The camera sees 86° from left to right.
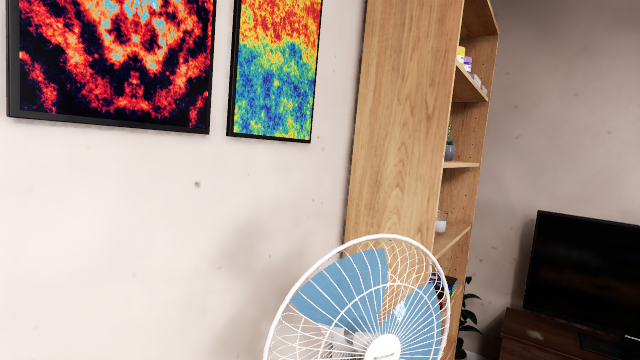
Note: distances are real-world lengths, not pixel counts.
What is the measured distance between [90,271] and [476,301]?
90.46 inches

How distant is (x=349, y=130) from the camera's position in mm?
1164

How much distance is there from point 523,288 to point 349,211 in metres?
1.56

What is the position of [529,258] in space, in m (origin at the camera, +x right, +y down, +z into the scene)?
(1.270, 0.476, 2.070)

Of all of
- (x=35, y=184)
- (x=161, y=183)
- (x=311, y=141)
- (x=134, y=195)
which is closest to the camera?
(x=35, y=184)

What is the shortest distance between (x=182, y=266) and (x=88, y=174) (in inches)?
9.87

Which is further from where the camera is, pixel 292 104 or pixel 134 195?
pixel 292 104

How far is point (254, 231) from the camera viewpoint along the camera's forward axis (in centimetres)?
82.9

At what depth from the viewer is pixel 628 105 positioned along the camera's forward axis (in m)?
1.80

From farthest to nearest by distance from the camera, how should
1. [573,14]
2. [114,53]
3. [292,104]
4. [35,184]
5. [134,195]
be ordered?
[573,14] → [292,104] → [134,195] → [114,53] → [35,184]

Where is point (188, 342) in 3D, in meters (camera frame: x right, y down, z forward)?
(-0.271, 0.335, 0.705)

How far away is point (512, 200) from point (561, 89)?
27.14 inches

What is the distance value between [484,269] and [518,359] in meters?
0.56

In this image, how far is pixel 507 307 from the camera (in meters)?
2.12

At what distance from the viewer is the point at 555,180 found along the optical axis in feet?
6.51

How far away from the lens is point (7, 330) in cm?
45.0

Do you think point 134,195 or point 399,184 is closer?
point 134,195

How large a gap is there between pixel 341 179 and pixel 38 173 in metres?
0.84

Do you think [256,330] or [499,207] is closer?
[256,330]

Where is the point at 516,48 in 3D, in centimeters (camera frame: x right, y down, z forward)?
(118.7, -79.4, 206.3)

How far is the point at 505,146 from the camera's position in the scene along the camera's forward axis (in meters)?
2.12

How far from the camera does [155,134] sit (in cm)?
58.6

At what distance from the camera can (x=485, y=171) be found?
2182 mm
